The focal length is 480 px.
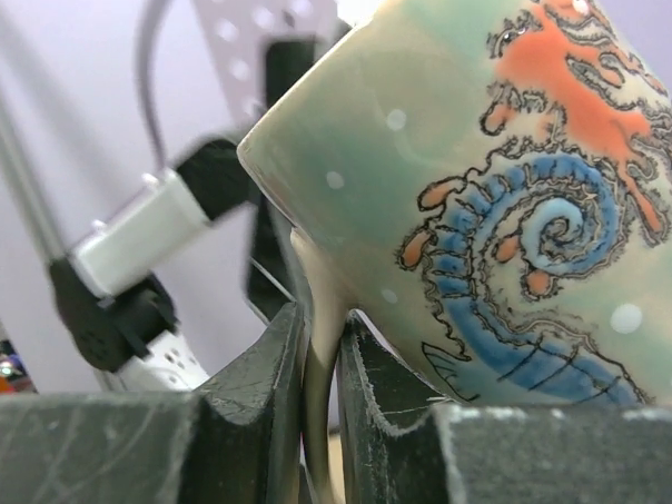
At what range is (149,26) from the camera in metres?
0.629

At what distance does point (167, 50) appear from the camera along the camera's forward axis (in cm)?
63.6

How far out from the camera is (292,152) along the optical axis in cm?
9.7

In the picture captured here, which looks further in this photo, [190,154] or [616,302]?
[190,154]

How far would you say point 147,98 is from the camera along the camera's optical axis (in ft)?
2.202

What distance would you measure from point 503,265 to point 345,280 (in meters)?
0.033

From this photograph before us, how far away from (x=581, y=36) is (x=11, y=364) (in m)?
1.548

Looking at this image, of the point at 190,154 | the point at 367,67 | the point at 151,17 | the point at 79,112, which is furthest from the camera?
the point at 79,112

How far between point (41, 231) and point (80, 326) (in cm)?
41.4

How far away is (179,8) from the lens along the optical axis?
0.606 meters

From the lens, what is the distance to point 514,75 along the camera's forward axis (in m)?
0.091

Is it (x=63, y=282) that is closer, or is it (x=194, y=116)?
(x=63, y=282)

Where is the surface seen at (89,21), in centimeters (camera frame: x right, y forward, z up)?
(-33.8, 65.0, 31.5)

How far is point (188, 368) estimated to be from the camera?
1.687 ft

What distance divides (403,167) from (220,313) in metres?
0.726

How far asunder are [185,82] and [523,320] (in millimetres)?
646

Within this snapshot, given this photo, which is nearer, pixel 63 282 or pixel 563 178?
pixel 563 178

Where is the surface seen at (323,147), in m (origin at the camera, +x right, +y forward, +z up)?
(-0.003, 0.096, 0.021)

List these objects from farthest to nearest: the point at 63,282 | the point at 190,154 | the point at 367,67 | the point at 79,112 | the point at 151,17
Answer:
the point at 79,112, the point at 151,17, the point at 63,282, the point at 190,154, the point at 367,67

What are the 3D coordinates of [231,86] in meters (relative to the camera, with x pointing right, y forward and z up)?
(-0.133, 0.611, 0.211)

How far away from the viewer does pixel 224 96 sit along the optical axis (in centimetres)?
63.8

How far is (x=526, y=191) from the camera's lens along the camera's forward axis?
3.69 inches

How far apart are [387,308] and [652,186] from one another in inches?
2.29
